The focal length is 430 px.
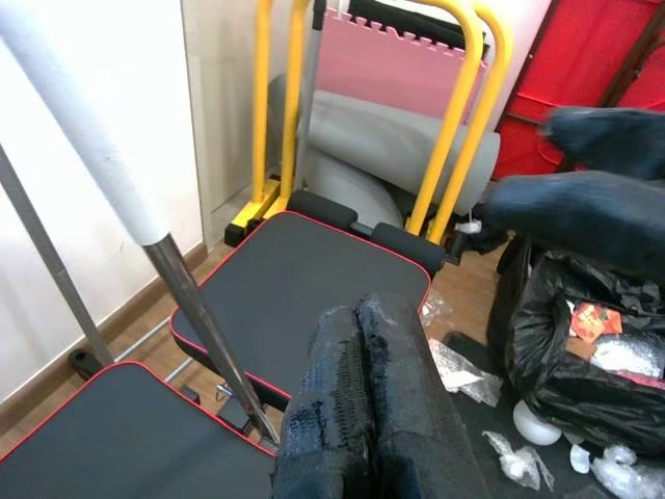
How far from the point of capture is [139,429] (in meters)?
0.427

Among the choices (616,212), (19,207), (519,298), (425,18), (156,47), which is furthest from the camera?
(425,18)

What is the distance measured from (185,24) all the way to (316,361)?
95.7 cm

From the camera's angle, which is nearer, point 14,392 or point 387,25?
point 14,392

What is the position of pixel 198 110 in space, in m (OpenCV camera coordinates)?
(-0.331, -0.316, 0.974)

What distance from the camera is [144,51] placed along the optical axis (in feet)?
2.592

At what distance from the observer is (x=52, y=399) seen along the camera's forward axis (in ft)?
2.874

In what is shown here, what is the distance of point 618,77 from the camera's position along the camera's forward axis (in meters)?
1.081

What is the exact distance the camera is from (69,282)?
65.0cm

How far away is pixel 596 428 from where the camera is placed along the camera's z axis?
91.6cm

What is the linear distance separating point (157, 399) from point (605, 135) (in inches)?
18.55

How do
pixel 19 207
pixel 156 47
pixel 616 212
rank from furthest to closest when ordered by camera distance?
pixel 156 47 > pixel 19 207 > pixel 616 212

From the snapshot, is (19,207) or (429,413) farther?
(19,207)

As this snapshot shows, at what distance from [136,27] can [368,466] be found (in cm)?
89.5

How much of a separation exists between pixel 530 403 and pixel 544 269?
0.334 m

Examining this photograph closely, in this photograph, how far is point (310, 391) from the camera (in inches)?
2.72

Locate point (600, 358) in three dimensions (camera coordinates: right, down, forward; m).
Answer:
(0.620, 0.267, 1.008)

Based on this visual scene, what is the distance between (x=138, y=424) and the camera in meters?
0.430

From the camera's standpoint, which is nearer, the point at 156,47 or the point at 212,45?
the point at 156,47

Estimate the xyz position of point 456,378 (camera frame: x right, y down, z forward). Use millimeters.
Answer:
(281, 321, 1022)

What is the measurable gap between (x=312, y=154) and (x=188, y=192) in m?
0.368

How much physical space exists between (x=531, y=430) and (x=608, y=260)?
3.218 ft

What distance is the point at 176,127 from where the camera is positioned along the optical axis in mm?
940
